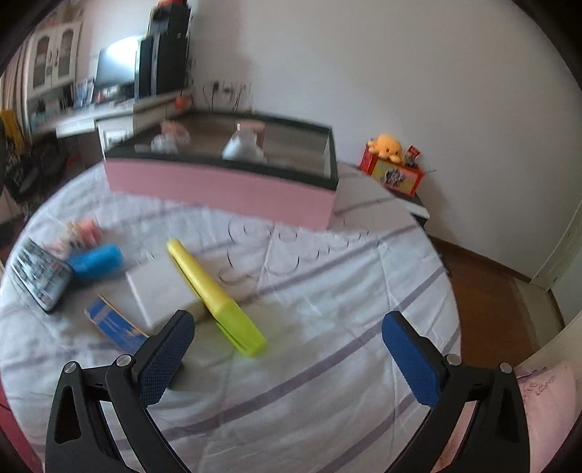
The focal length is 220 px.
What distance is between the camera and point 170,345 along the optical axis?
79 millimetres

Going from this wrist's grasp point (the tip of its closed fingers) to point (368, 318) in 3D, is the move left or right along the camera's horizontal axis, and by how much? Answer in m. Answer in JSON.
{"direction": "right", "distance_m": 0.060}

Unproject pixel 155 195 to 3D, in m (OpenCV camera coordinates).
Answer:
(-0.148, -0.061, 0.217)

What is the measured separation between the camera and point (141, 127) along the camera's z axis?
0.77 meters

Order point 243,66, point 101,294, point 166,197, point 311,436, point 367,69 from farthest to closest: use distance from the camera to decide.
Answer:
point 243,66, point 367,69, point 166,197, point 101,294, point 311,436

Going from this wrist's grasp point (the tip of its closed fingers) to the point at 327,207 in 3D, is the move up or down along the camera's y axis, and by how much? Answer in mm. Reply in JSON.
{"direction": "up", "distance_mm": 75}

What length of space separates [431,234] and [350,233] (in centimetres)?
162.3

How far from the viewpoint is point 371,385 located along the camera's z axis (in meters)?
0.12

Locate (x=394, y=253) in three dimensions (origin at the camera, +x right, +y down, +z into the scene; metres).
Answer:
(0.113, 0.004, 0.215)

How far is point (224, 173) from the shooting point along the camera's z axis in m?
0.19

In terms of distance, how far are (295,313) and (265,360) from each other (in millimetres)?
40

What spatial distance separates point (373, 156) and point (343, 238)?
3.224 feet

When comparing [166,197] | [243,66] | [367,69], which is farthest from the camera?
[243,66]

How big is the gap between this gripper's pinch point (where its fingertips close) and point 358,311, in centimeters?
6.1

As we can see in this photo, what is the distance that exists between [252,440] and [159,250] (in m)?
0.16

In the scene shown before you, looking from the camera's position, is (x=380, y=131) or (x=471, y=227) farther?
(x=471, y=227)

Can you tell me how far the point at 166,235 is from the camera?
18.2 centimetres

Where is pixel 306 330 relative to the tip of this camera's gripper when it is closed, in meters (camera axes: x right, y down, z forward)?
(0.012, 0.018, 0.012)

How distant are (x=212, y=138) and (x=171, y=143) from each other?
0.512 ft

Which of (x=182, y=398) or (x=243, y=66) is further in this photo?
(x=243, y=66)

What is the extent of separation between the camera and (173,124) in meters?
0.29

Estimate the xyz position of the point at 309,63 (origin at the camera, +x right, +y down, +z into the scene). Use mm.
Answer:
(121, -981, 882)

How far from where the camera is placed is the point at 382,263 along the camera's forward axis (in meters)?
0.20

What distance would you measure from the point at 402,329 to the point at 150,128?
1.243ft

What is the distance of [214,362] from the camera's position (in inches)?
4.58

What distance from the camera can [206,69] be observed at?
94.2 centimetres

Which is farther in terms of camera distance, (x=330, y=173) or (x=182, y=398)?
(x=330, y=173)
